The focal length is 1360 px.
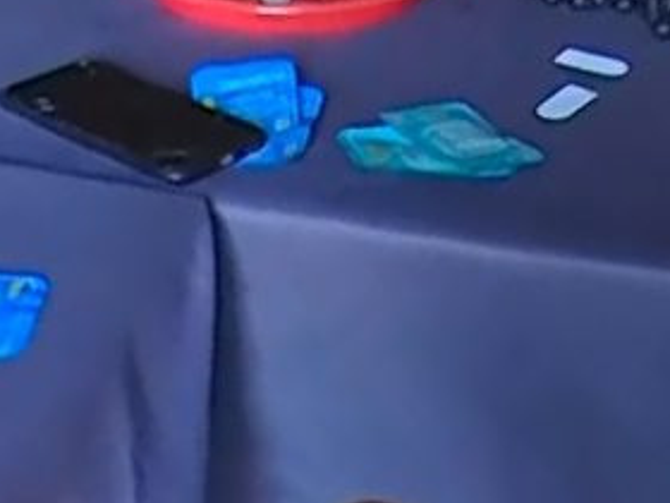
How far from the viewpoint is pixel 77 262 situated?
69.9cm

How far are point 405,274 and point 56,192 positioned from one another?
192mm

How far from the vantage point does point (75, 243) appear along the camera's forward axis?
712mm

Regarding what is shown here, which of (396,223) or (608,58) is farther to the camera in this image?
(608,58)

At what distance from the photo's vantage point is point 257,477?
0.841 meters

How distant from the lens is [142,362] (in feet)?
2.237

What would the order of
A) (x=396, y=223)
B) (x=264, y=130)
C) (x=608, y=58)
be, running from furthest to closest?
(x=608, y=58) → (x=264, y=130) → (x=396, y=223)

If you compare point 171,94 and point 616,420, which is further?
point 171,94

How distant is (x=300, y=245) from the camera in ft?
2.494

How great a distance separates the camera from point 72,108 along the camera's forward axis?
855 millimetres

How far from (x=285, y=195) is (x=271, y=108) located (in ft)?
0.303

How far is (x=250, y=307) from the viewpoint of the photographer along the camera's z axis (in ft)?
2.576

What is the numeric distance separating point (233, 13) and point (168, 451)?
39.0 cm

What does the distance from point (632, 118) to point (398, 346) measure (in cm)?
22.6

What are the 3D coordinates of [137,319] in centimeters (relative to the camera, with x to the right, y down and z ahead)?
(-9.5, 3.3, 67.7)

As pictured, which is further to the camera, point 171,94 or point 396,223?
point 171,94

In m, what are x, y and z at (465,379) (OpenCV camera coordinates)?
(0.076, 0.075, 0.786)

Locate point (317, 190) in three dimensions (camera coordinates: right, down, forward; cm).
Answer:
(-1.0, -3.5, 78.0)

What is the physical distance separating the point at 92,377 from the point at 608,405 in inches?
11.65

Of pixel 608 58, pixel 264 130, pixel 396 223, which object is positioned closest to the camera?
pixel 396 223

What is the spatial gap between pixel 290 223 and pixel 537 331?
0.491 ft

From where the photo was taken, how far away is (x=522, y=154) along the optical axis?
0.807 meters

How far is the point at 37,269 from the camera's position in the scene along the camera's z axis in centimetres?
69.5
